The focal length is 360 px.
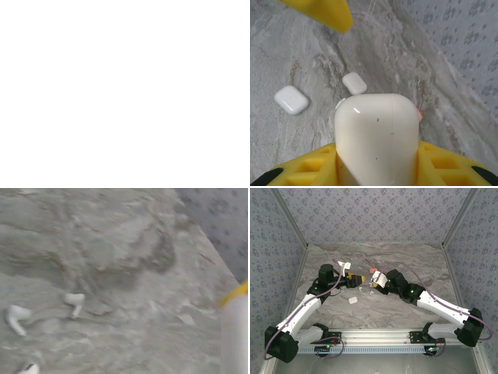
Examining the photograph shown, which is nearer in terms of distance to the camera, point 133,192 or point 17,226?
point 17,226

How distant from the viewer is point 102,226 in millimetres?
542

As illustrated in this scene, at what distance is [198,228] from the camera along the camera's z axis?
29.36 inches

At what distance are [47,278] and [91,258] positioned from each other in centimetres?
8.4

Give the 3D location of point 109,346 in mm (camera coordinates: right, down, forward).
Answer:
(-17, 78, 430)

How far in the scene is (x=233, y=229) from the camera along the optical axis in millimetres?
788

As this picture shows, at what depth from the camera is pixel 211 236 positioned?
82.2cm

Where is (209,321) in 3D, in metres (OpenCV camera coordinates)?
(0.143, 0.068, 0.592)

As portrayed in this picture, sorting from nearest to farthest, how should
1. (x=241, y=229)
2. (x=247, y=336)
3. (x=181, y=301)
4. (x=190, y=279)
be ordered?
(x=247, y=336), (x=181, y=301), (x=190, y=279), (x=241, y=229)

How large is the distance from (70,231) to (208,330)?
268mm

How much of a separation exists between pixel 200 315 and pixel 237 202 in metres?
0.317

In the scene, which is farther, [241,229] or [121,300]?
[241,229]

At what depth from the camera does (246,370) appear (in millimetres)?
129

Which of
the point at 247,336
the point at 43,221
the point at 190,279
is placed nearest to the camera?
the point at 247,336

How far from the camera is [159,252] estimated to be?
0.603 meters

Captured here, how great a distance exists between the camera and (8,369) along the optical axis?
0.341 m

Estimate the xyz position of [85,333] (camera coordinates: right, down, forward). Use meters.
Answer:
(-0.043, 0.060, 0.417)

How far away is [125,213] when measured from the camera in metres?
0.598

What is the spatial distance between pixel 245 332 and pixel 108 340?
31.3cm

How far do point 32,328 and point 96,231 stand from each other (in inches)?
7.75

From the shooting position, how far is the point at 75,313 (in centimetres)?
41.9

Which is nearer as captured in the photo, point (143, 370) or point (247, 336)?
point (247, 336)

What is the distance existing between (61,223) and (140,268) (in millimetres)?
135
